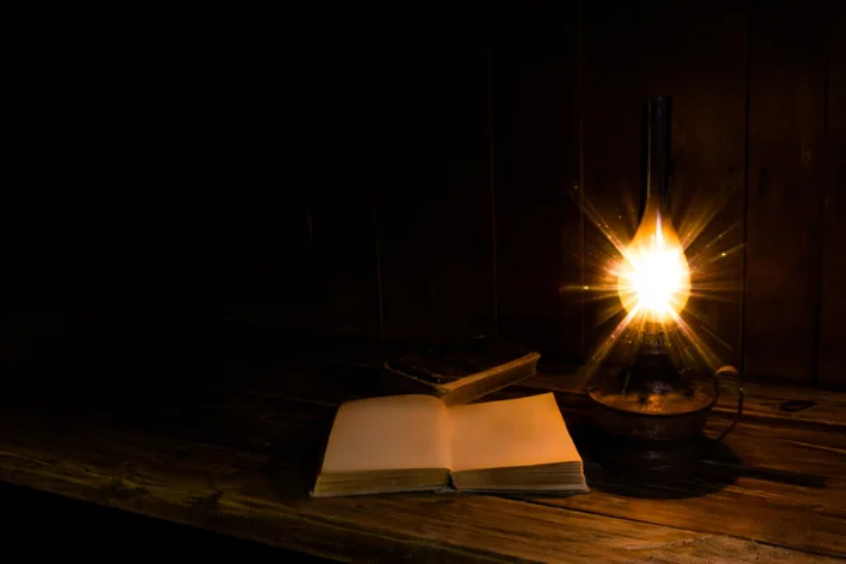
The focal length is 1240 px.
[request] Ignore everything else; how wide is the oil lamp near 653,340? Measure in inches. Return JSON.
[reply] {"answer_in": 4.7}
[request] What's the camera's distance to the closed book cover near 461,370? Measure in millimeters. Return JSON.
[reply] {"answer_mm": 1375}
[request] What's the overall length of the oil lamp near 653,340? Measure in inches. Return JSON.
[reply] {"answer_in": 14.3}
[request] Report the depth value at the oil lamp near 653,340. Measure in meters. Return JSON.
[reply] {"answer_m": 1.210}
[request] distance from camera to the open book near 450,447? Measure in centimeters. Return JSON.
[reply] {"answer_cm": 117.9}
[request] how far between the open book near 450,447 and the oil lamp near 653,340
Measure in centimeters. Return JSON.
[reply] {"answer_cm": 22.5}
